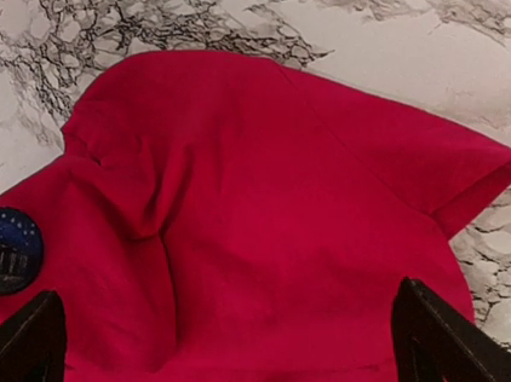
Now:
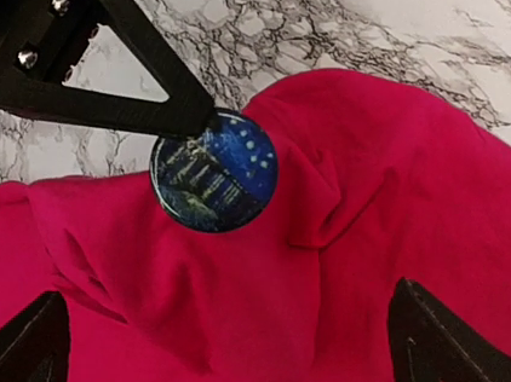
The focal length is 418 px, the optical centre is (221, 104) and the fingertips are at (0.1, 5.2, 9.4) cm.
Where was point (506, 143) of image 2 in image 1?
[323, 77]
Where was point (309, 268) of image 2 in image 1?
[154, 255]
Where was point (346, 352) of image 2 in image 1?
[205, 321]
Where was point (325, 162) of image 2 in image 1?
[142, 149]
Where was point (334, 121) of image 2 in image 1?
[145, 106]
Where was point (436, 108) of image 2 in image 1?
[231, 66]
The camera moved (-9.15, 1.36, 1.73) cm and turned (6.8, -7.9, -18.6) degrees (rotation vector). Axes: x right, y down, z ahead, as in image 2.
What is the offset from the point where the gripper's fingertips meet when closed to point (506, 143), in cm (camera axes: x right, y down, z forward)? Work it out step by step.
In image 1: (323, 77)
Lens distortion: too large to triangulate
Estimated depth ≈ 23.5 cm
Right of the camera ≈ 19.2 cm
Down from the camera ≈ 2.6 cm
Offset = (right, down, depth) - fingertips = (19.2, 2.6, 23.5) - (0.1, 5.2, 9.4) = (19.1, -2.6, 14.1) cm
Between the fingers? no
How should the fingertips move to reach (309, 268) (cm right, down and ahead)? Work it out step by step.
In image 1: (154, 255)
Lens distortion: too large to triangulate
Estimated depth ≈ 21.9 cm
Right of the camera ≈ 4.9 cm
Down from the camera ≈ 9.2 cm
Offset = (right, down, depth) - fingertips = (4.9, 9.2, 21.9) - (0.1, 5.2, 9.4) = (4.8, 4.0, 12.5) cm
Between the fingers? no
